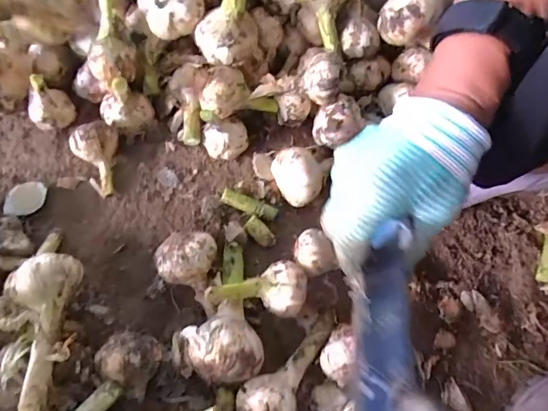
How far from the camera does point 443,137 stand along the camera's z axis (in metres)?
0.231

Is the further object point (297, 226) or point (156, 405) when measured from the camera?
point (297, 226)

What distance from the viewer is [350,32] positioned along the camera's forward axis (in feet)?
1.399

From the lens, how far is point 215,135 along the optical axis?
429 mm

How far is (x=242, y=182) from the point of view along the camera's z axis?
44.6 cm

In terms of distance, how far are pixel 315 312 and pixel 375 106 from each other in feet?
0.759

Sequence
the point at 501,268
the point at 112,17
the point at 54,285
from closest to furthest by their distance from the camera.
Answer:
the point at 54,285 → the point at 112,17 → the point at 501,268

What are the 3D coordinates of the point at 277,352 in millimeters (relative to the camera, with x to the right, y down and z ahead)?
(3, 136, 387)

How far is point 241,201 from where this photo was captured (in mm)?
425

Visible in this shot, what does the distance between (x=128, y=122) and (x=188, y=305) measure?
0.660ft

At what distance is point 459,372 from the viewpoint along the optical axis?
1.287ft

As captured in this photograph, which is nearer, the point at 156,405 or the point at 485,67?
the point at 485,67

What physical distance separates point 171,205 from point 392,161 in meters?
0.277

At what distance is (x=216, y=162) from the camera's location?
0.458 metres

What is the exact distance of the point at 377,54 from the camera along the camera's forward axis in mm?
447

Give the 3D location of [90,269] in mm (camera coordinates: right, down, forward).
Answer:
(-180, 63, 409)

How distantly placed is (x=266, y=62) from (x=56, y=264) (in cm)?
28.8

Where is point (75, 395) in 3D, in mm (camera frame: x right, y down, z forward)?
(-155, 149, 326)

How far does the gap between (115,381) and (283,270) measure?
0.164m

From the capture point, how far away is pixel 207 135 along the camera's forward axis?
0.436m

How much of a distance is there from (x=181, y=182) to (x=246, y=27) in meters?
0.170

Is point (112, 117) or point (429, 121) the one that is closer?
point (429, 121)

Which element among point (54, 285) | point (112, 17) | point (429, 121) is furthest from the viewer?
point (112, 17)
